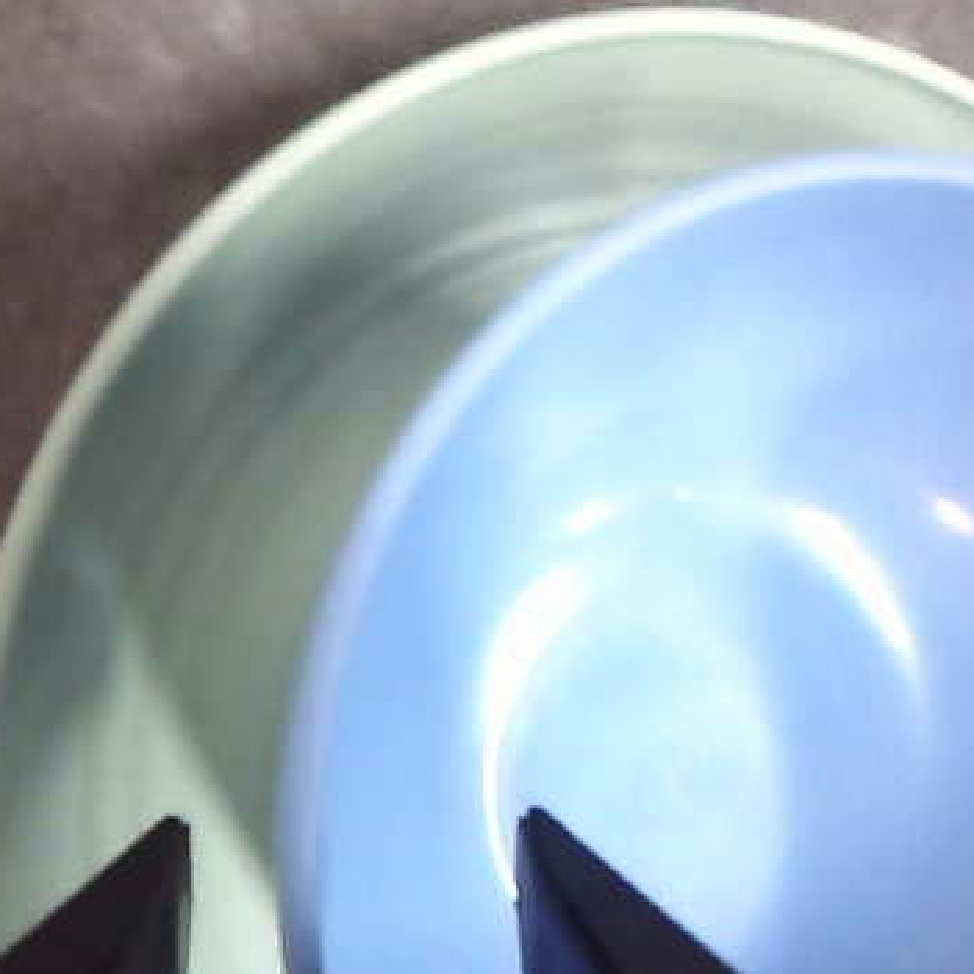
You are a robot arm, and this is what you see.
Vertical offset of the blue bowl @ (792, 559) w.r.t. gripper axis, gripper frame. I need it in centimeters.
0.8 cm up

Tell me the distance from the viewpoint to the blue bowl. I need it in centimeters.
~17.6 cm

